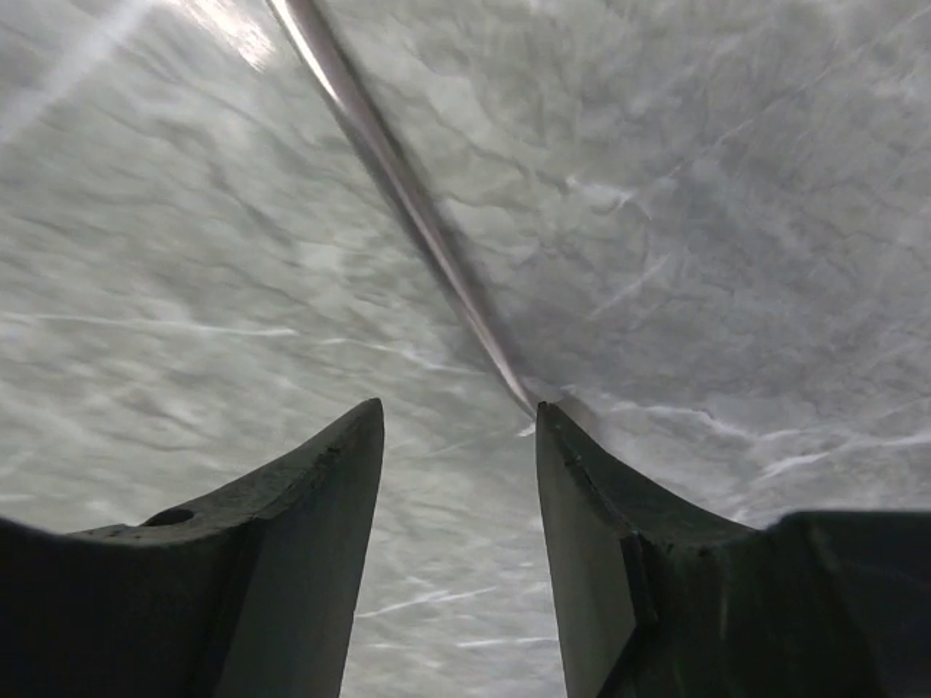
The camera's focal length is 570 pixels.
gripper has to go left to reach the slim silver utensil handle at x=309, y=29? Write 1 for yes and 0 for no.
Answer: 1
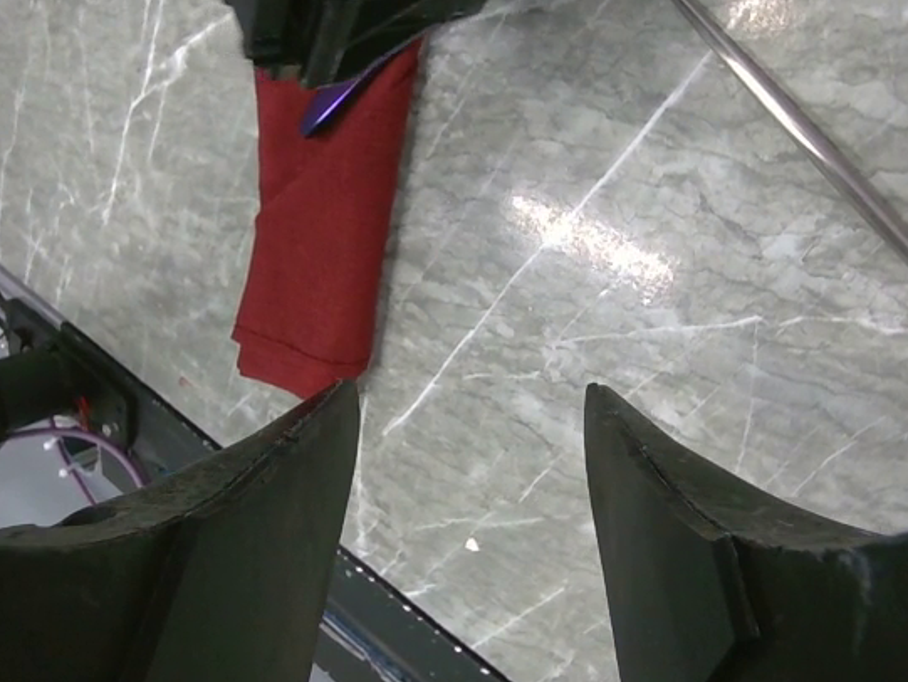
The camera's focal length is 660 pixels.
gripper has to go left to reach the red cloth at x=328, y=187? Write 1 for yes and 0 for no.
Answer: 1
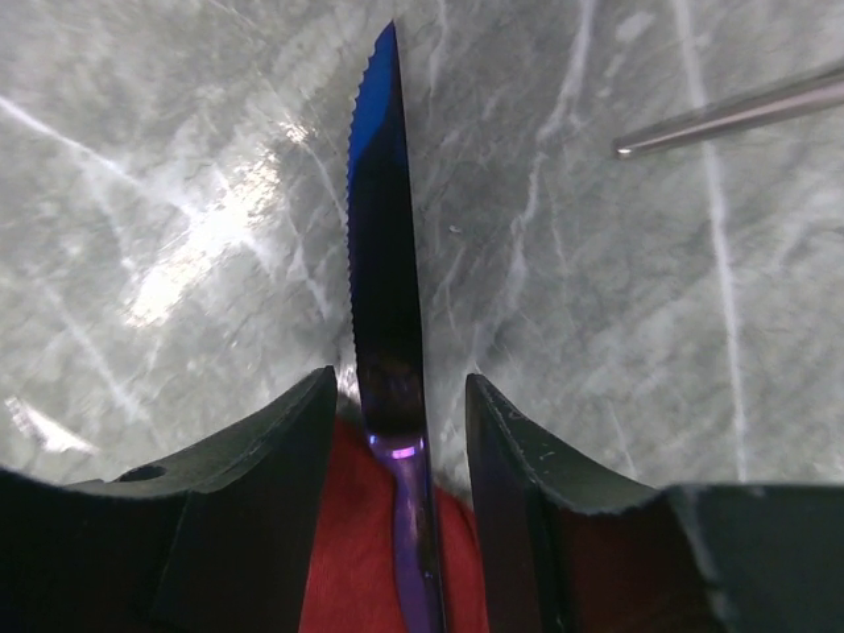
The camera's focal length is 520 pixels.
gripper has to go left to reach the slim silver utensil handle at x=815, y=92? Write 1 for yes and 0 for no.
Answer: 0
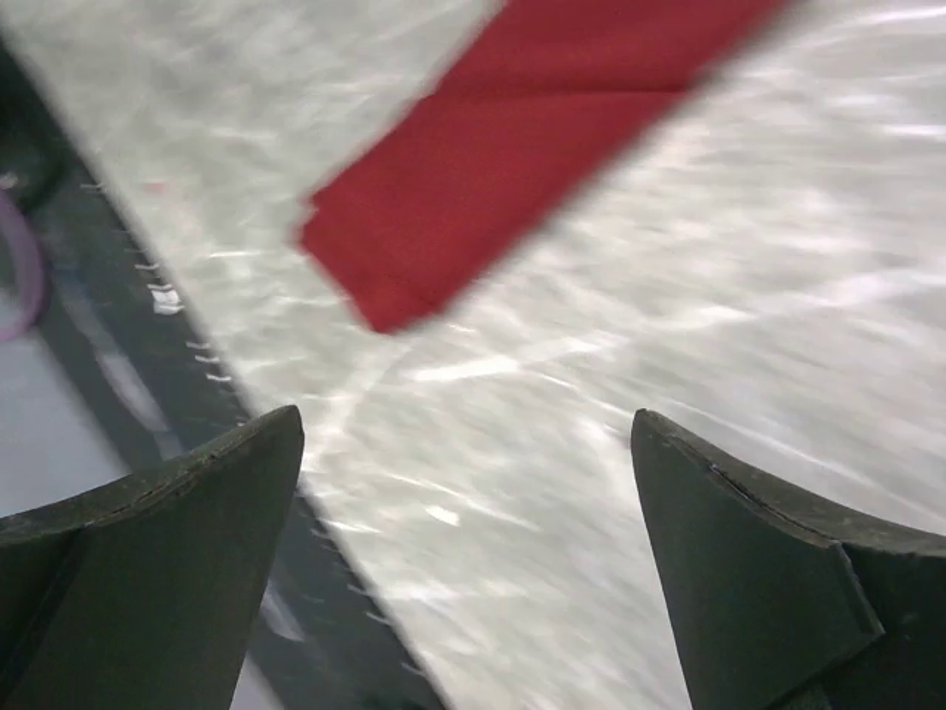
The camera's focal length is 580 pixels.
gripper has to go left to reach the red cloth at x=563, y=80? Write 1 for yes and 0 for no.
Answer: 0
